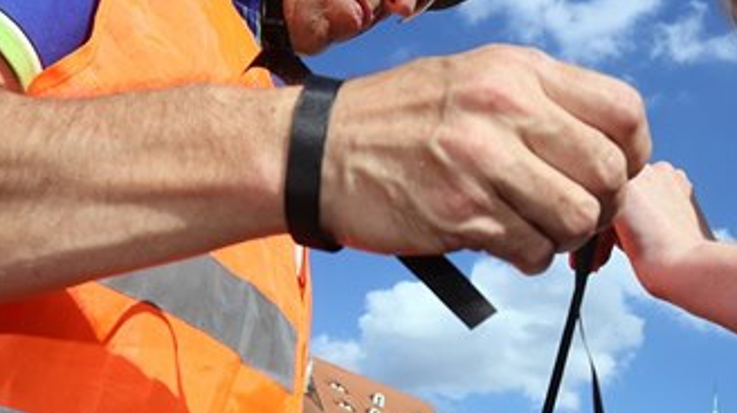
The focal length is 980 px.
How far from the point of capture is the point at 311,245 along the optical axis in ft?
4.23

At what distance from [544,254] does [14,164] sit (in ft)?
2.35

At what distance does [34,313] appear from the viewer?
5.43ft

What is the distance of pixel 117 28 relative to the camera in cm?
191

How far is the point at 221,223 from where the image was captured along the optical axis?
1.32 metres

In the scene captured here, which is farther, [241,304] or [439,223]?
[241,304]

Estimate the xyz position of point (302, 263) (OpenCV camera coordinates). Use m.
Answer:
(-0.18, 0.16, 2.68)

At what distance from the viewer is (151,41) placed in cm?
198

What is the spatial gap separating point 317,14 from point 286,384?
4.89 feet

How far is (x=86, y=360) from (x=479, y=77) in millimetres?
883

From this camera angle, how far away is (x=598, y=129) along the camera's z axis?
3.92 feet

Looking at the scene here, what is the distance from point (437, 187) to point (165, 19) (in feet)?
3.48

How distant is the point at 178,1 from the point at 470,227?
1172mm

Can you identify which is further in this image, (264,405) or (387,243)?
(264,405)

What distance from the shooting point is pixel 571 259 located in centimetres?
198

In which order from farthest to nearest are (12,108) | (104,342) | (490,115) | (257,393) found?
1. (257,393)
2. (104,342)
3. (12,108)
4. (490,115)

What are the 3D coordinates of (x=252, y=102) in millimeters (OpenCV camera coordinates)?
(-155, -141, 1339)

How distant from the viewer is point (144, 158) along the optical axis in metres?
1.33

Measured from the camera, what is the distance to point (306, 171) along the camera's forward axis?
1.26 metres

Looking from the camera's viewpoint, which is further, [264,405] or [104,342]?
[264,405]

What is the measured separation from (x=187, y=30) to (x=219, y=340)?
2.20 feet

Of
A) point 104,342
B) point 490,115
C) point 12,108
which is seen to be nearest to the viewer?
point 490,115

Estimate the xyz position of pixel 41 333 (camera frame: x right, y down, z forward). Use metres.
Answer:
(-0.53, 0.21, 1.65)
